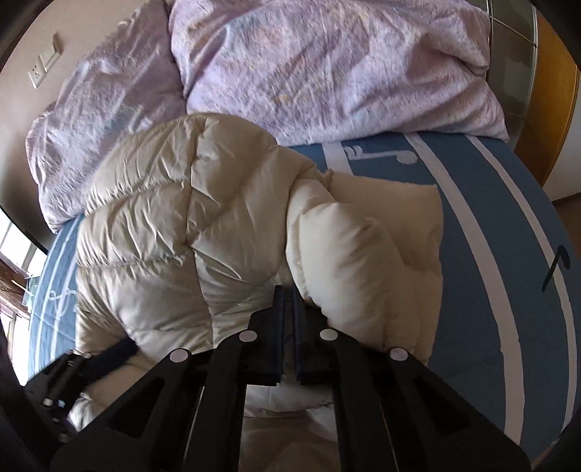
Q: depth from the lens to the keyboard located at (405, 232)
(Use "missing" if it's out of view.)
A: missing
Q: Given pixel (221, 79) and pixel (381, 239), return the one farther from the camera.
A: Pixel (221, 79) is further away.
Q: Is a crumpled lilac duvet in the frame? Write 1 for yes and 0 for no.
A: 1
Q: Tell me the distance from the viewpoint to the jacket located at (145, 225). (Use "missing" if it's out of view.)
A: About 3.9 inches.
